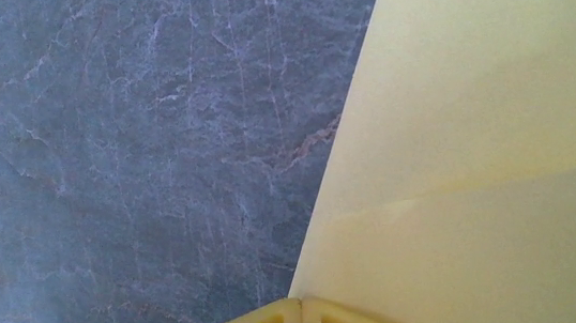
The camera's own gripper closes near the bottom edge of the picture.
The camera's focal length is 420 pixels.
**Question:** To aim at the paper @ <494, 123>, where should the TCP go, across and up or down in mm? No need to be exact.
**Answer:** 29 mm to the right, then 50 mm up.

